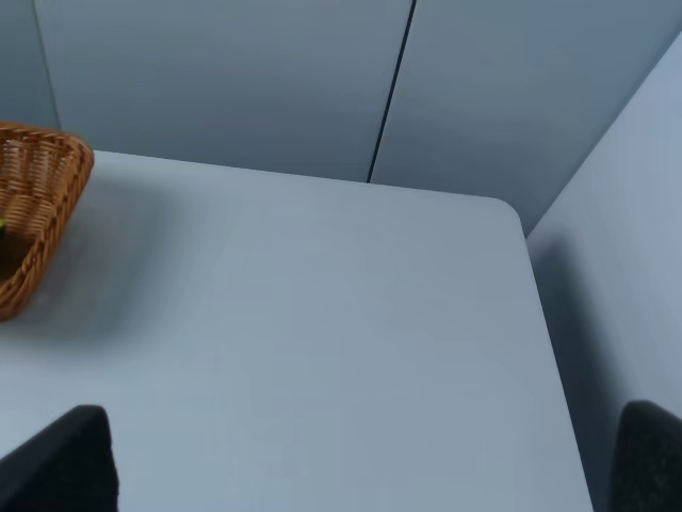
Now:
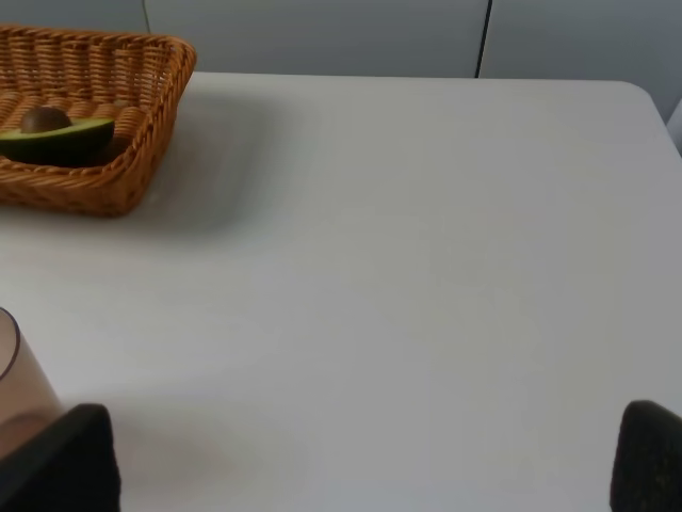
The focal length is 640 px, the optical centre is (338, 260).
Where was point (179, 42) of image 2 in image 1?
[77, 142]
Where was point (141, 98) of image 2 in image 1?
[35, 187]
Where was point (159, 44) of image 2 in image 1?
[56, 140]
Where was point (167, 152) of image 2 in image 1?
[59, 246]
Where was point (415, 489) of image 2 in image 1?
out of view
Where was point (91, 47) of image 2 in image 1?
out of view
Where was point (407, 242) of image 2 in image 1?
[285, 364]
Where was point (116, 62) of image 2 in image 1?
[10, 151]
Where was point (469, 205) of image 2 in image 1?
[345, 326]
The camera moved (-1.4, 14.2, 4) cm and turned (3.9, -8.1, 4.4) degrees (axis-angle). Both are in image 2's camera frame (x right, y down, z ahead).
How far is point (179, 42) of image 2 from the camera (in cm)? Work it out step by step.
Same point in image 1: (77, 142)
Lens distortion: small
Corrected for the turn = (77, 142) rotated by (-3.9, 8.1, -4.4) degrees = (173, 207)
Shift in y = 207 − 42 = 165 px
Pixels from centre = 207 − 260 = -53 px
Depth = (focal length × move down − pixels from centre × move ahead) ÷ shift = (640 × 14.2 − (-53) × 4) ÷ 165 = (9088 − (-212)) ÷ 165 = 9300 ÷ 165 = 56.4 cm
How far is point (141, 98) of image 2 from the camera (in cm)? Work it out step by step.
Same point in image 1: (35, 187)
Lens distortion: small
Corrected for the turn = (35, 187) rotated by (-3.9, 8.1, -4.4) degrees = (138, 252)
Shift in y = 252 − 98 = 154 px
Pixels from centre = 252 − 260 = -8 px
Depth = (focal length × move down − pixels from centre × move ahead) ÷ shift = (640 × 14.2 − (-8) × 4) ÷ 154 = (9088 − (-32)) ÷ 154 = 9120 ÷ 154 = 59.2 cm
